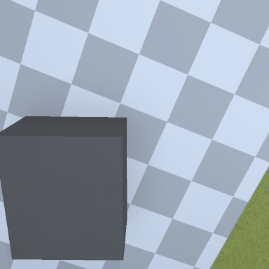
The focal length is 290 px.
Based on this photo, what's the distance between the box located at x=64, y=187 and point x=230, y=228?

6.5 inches

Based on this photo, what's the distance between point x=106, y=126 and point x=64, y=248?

3.8 inches

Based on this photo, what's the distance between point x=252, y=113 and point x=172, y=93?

2.7 inches

